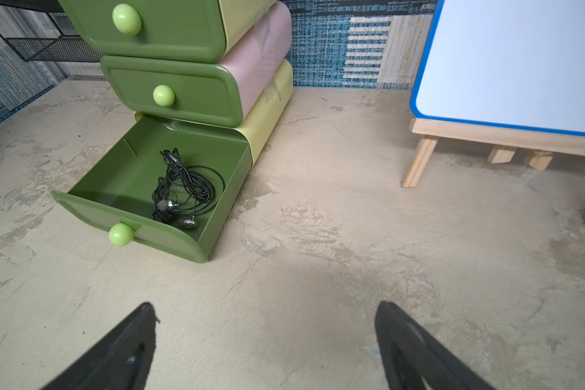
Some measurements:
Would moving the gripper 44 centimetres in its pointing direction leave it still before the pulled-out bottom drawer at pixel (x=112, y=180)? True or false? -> False.
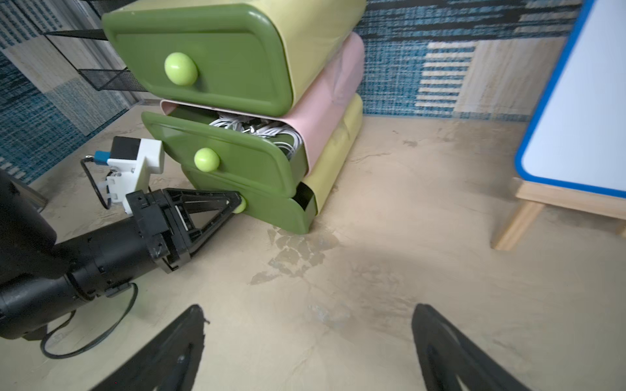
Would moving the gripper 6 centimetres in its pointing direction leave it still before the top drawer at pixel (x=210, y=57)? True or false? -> True.
